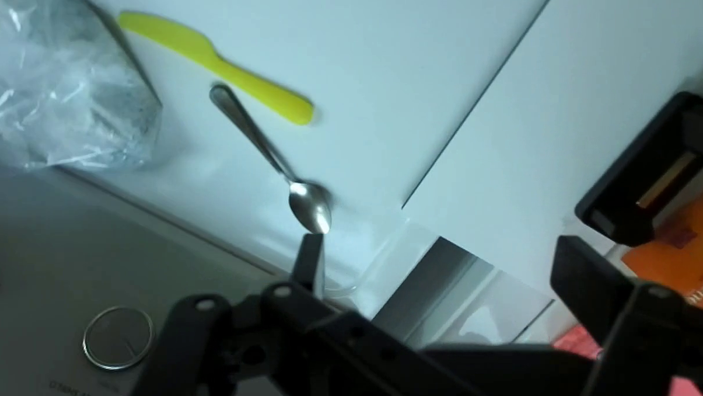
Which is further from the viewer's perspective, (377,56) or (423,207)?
(423,207)

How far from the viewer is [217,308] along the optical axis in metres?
0.106

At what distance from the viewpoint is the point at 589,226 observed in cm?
41.2

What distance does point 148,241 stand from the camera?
410mm

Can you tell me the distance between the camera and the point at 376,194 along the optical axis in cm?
41.4

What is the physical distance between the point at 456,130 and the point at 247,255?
245 millimetres

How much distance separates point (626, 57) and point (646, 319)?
1.086 ft

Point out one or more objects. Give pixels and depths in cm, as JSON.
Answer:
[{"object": "yellow-green plastic knife", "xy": [219, 66], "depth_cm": 36.7}]

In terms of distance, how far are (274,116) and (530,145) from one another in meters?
0.230

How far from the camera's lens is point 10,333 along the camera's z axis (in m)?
0.322

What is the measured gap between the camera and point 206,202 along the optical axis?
1.391ft

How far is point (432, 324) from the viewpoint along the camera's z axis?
487mm

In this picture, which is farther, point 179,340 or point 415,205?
point 415,205

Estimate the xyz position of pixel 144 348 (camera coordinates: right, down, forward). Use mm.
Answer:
(-169, 124, 353)

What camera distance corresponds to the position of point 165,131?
395mm

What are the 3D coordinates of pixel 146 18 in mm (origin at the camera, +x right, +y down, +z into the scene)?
(-167, -146, 353)

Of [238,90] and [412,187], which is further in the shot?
[412,187]

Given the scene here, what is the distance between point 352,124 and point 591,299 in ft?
0.922
